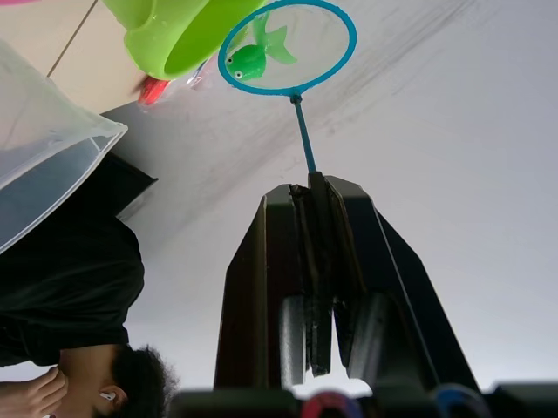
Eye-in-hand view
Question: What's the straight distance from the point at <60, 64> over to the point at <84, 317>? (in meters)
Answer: My estimate is 0.680 meters.

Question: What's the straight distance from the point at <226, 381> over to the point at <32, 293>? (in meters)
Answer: My estimate is 0.898 meters.

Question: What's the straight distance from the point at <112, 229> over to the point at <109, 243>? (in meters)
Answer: My estimate is 0.044 meters.

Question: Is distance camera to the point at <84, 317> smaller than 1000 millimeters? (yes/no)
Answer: yes

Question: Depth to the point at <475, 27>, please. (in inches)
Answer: About 26.7 inches from the camera.

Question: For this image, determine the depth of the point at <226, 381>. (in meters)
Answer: About 0.062 meters.

